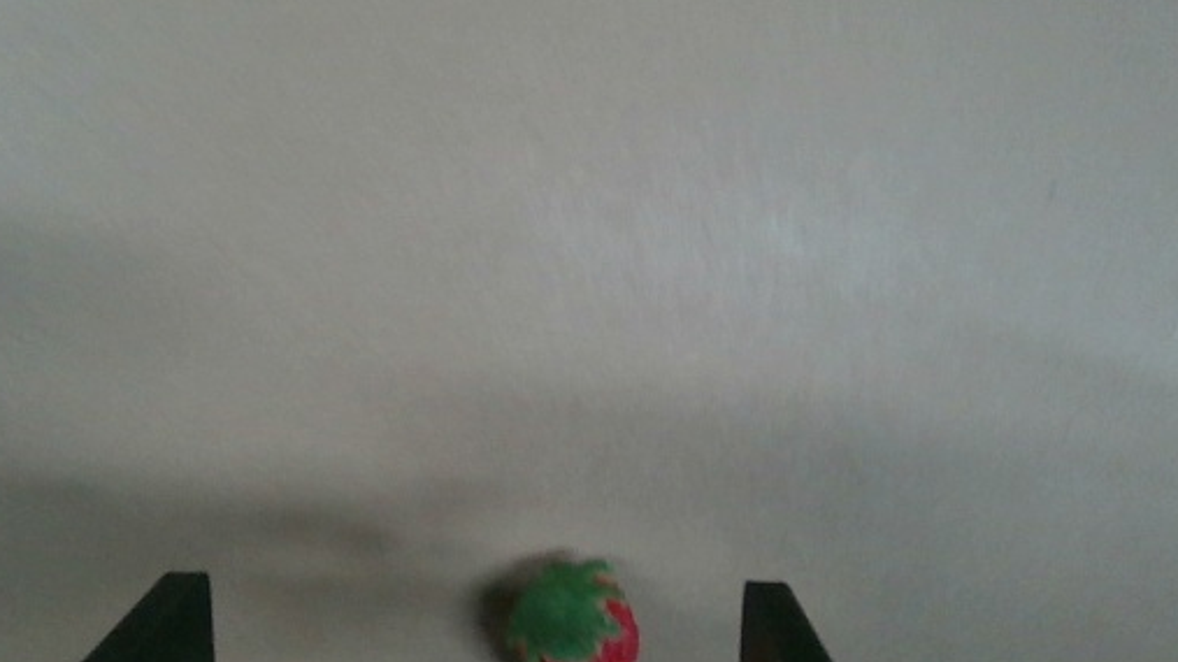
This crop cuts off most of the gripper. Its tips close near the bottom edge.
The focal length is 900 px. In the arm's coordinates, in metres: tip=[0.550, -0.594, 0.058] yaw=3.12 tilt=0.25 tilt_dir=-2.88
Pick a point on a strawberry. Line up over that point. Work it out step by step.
Strawberry: at (570, 628)
Spot straight below the gripper: (432, 534)
Gap right in the picture ≈ 0.030 m
Gap up in the picture ≈ -0.019 m
Picture right, in the arm's axes = (cos(yaw), sin(yaw)) = (cos(3.12), sin(3.12)) = (-1.000, 0.022)
Picture up, in the arm's axes = (-sin(yaw), cos(yaw)) = (-0.022, -1.000)
Move = gap right × picture right + gap up × picture up = 0.030 × (-1.000, 0.022) + (-0.019) × (-0.022, -1.000) = (-0.030, 0.020) m
Goal = tip + move = (0.550, -0.594) + (-0.030, 0.020) = (0.520, -0.574) m
Distance to move = √((-0.030)² + 0.020²) = 0.036 m
Lined up already (within 0.02 m)? 0.036 ≥ 0.02, so no
